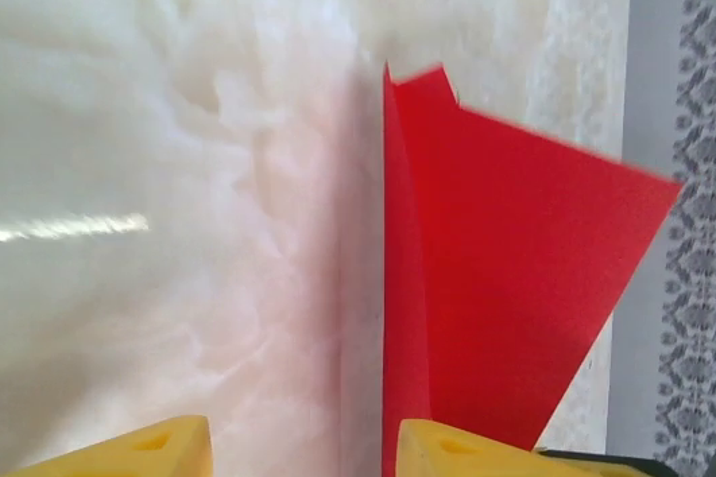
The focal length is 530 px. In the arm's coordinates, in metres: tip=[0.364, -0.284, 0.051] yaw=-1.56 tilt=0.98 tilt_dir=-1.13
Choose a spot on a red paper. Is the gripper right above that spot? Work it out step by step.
Red paper: pixel (496, 346)
Spot straight below the gripper: (167, 394)
Gap right in the picture ≈ 0.073 m
Gap up in the picture ≈ 0.002 m
Picture right, in the arm's axes = (cos(yaw), sin(yaw)) = (cos(-1.56), sin(-1.56)) = (0.011, -1.000)
Picture up, in the arm's axes = (-sin(yaw), cos(yaw)) = (1.000, 0.011)
Move = gap right * picture right + gap up * picture up = 0.073 * (0.011, -1.000) + 0.002 * (1.000, 0.011) = (0.003, -0.073) m
New position = tip + move = (0.364, -0.284) + (0.003, -0.073) = (0.367, -0.357) m
Length of the move = sqrt(0.003^2 + (-0.073)^2) = 0.073 m
Lined up (within 0.02 m)? 0.073 >= 0.02, so no
